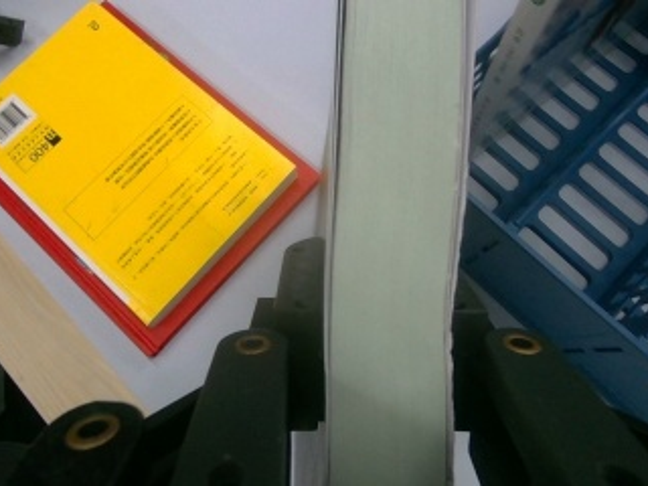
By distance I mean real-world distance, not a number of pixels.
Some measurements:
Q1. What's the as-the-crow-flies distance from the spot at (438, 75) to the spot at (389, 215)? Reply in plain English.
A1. The straight-line distance between the spot at (438, 75) and the spot at (389, 215) is 2.3 cm.

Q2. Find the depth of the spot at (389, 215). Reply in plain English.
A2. From the look of it, the spot at (389, 215) is 6.6 cm from the camera.

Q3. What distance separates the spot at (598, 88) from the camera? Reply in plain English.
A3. Seen from the camera, the spot at (598, 88) lies at a depth of 34.5 cm.

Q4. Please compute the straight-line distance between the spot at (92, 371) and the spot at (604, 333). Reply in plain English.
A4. The distance from the spot at (92, 371) to the spot at (604, 333) is 32.9 cm.

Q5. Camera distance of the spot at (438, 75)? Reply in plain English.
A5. The spot at (438, 75) is at a depth of 6.7 cm.

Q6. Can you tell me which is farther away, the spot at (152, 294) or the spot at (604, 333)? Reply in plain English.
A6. Of the spot at (152, 294) and the spot at (604, 333), the one with the larger depth is the spot at (152, 294).

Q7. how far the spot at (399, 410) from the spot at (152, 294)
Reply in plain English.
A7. From the spot at (399, 410) to the spot at (152, 294) it is 25.7 cm.

